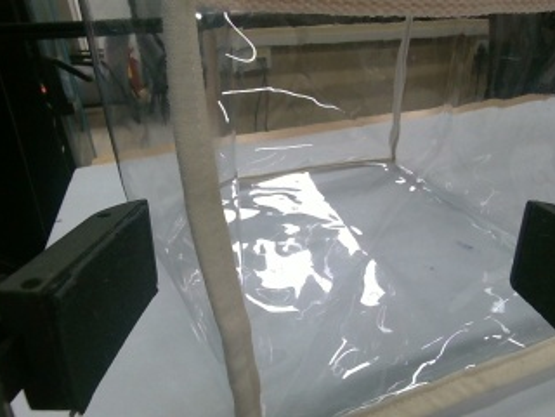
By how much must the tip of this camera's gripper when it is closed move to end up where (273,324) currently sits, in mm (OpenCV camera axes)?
(-17, 54, 85)

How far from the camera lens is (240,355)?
120mm

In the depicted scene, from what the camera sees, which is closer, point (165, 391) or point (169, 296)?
point (165, 391)

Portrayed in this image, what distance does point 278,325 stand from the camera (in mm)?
195

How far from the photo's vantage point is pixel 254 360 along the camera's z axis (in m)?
0.124

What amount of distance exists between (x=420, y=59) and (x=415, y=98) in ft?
0.125

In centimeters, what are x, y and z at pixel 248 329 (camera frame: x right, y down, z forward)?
(-0.9, 3.9, 12.1)

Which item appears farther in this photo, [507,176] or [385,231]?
[507,176]

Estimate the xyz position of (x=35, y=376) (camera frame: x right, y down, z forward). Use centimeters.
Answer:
(-3.8, 2.6, 6.0)

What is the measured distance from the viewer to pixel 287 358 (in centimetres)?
17.7

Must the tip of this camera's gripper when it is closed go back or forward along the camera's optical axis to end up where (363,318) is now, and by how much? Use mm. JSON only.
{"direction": "forward", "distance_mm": 84}

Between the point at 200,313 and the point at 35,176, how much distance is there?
1.200m

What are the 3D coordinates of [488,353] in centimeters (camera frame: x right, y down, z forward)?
(9.9, 6.8, 17.2)

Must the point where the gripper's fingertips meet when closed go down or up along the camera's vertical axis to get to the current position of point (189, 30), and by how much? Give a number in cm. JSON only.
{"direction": "up", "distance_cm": 5.2}

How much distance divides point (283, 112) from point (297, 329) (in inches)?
9.29

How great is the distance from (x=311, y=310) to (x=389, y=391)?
0.191ft

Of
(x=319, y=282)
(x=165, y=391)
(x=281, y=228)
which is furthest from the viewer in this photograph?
(x=281, y=228)

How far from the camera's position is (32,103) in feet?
3.747

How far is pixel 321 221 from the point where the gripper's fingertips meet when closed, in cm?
17.0

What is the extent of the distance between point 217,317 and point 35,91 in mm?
1319

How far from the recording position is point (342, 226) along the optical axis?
27.3 centimetres

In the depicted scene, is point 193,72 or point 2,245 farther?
point 2,245

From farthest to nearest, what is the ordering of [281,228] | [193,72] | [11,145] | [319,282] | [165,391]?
[11,145], [281,228], [319,282], [165,391], [193,72]

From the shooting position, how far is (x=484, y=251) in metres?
0.240

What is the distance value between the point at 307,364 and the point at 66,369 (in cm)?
13.2

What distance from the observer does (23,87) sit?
109.9 centimetres

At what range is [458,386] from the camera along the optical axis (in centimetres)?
15.4
